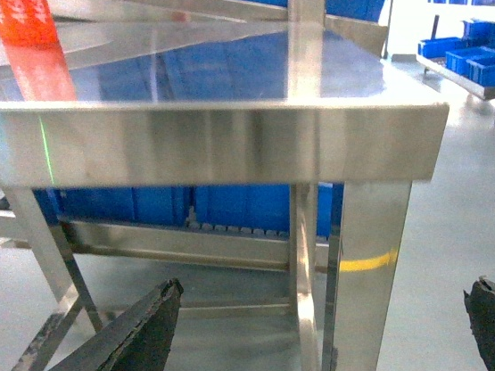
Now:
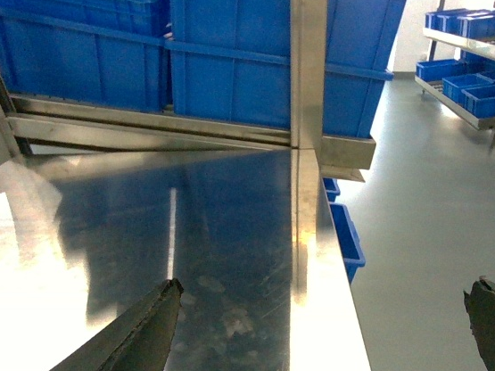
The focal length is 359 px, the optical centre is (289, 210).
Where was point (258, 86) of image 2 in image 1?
out of view
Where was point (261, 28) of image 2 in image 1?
out of view
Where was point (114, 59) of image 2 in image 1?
out of view
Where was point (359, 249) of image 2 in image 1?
hidden
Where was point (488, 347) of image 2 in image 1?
on the gripper
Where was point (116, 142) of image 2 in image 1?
[81, 8]
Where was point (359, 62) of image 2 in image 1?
out of view
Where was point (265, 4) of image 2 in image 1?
out of view
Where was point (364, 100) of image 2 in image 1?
out of view
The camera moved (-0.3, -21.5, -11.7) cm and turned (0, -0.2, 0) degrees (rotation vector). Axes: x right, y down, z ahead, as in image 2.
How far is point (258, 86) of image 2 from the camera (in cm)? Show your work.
In image 1: out of view, so can't triangulate
Depth by eye ≈ 77.0 cm
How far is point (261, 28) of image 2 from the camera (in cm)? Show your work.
In image 1: out of view, so can't triangulate
Depth by eye ≈ 71.3 cm
